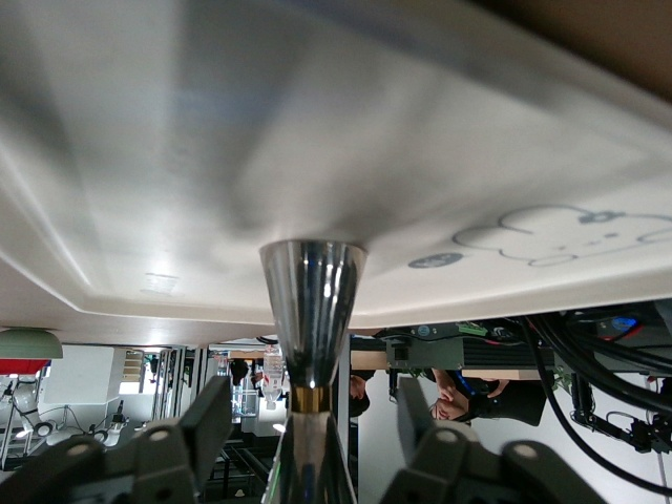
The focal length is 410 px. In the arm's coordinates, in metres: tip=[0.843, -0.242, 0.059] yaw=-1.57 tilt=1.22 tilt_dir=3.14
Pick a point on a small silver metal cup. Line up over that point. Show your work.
Small silver metal cup: pixel (313, 299)
Spot straight below the gripper: (315, 269)
Gap right in the image: about 0.002 m
Gap up in the image: about 0.038 m (measured in the arm's xy plane; from this camera angle, the point appears below the landing spot)
Image right, in the arm's axes = (cos(yaw), sin(yaw)) = (cos(-1.57), sin(-1.57)) = (0.001, -1.000)
Image up, in the arm's axes = (-sin(yaw), cos(yaw)) = (1.000, 0.001)
Move = gap right * image right + gap up * image up = 0.002 * (0.001, -1.000) + 0.038 * (1.000, 0.001) = (0.038, -0.002) m
New position = tip + move = (0.843, -0.242) + (0.038, -0.002) = (0.881, -0.244) m
Distance to move = sqrt(0.038^2 + (-0.002)^2) = 0.038 m
Lined up already (within 0.02 m)? 0.038 >= 0.02, so no
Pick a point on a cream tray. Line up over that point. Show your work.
Cream tray: pixel (315, 126)
Spot straight below the gripper: (315, 269)
Gap right in the image: about 0.007 m
Gap up in the image: about 0.112 m
Image right, in the arm's axes = (cos(yaw), sin(yaw)) = (cos(-1.57), sin(-1.57)) = (0.001, -1.000)
Image up, in the arm's axes = (-sin(yaw), cos(yaw)) = (1.000, 0.001)
Move = gap right * image right + gap up * image up = 0.007 * (0.001, -1.000) + 0.112 * (1.000, 0.001) = (0.112, -0.007) m
New position = tip + move = (0.843, -0.242) + (0.112, -0.007) = (0.955, -0.249) m
Distance to move = sqrt(0.112^2 + (-0.007)^2) = 0.112 m
Lined up already (within 0.02 m)? 0.112 >= 0.02, so no
